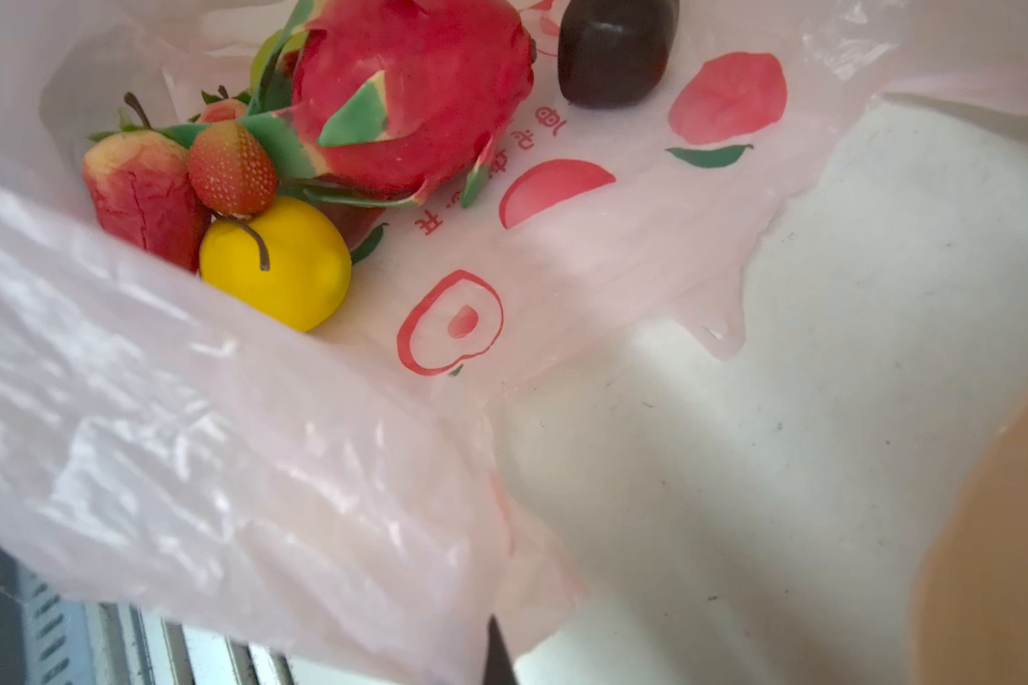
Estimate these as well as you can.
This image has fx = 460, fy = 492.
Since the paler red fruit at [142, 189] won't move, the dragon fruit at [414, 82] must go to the left in the image to meet it.
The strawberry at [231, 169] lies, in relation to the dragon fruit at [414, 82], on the left side of it in the image.
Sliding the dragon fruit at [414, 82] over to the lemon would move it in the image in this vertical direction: down.
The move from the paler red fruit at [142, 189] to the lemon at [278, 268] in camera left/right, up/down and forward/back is 5.2 centimetres right, 2.8 centimetres down and 1.5 centimetres forward.
